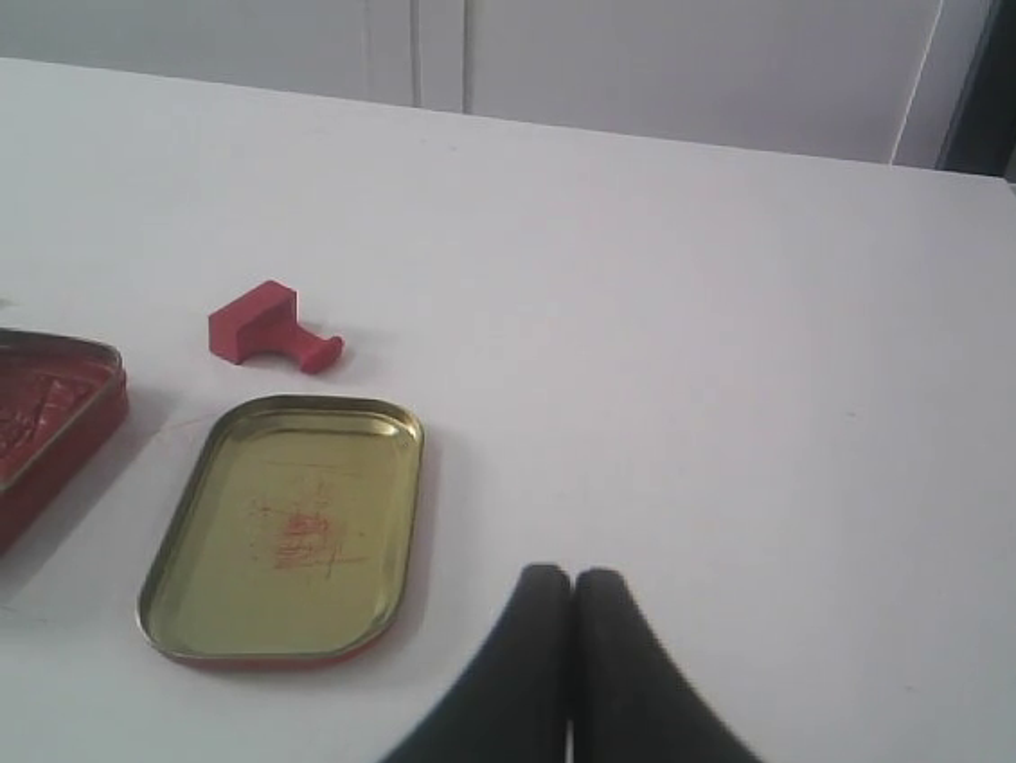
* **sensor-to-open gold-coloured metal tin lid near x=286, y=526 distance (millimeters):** 346
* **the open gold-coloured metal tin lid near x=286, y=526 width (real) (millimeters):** 92
